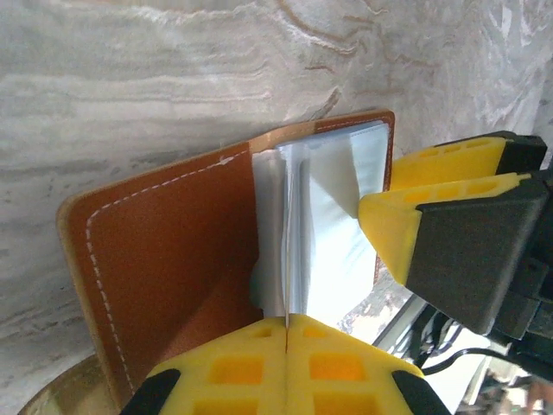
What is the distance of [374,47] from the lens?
155mm

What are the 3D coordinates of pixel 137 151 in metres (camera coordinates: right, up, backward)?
(-0.039, 0.015, -0.092)

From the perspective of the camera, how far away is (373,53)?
15.6 cm

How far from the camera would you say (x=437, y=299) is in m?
0.13

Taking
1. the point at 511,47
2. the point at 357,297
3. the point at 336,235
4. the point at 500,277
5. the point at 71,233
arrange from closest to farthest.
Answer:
1. the point at 71,233
2. the point at 500,277
3. the point at 336,235
4. the point at 357,297
5. the point at 511,47

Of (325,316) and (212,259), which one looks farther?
(325,316)

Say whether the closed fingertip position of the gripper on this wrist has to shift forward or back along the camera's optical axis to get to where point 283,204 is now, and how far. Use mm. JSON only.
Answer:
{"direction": "forward", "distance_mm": 22}

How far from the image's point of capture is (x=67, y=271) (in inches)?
3.45

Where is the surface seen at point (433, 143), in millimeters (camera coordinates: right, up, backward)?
(107, 46, -237)

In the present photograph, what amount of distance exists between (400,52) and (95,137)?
15.3cm

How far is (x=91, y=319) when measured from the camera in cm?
7.7

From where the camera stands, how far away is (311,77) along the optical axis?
0.430ft

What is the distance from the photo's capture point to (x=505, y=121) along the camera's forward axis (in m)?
0.36

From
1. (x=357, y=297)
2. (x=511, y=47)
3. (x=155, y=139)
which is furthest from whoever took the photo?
(x=511, y=47)

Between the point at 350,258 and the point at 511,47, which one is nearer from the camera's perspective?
the point at 350,258

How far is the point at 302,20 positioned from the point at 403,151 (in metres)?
0.12

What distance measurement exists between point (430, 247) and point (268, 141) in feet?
0.23

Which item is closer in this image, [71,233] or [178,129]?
[71,233]

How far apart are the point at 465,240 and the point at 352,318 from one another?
0.411 feet

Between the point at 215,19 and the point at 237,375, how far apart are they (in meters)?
0.09

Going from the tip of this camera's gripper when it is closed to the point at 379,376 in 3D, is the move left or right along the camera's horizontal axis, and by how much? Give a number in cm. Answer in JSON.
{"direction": "right", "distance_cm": 1.6}

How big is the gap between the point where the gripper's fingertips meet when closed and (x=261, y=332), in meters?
0.02

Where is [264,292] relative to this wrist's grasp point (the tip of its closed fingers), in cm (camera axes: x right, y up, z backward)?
(-0.7, 0.5, -2.7)

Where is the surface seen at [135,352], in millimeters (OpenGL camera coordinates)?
(-38, -37, -87)

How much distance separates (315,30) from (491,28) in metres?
0.21

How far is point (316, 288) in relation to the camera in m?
0.14

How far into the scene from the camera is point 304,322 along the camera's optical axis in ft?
0.28
